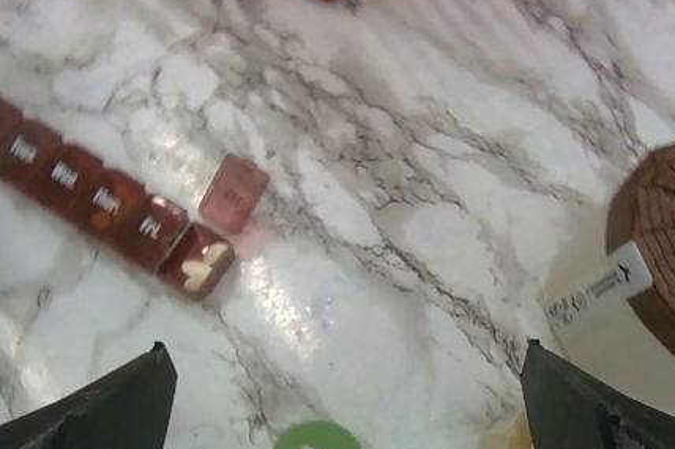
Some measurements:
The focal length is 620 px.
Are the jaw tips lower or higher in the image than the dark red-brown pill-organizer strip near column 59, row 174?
lower

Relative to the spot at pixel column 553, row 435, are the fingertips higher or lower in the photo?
higher

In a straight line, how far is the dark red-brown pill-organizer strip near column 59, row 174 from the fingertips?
around 26.1 centimetres

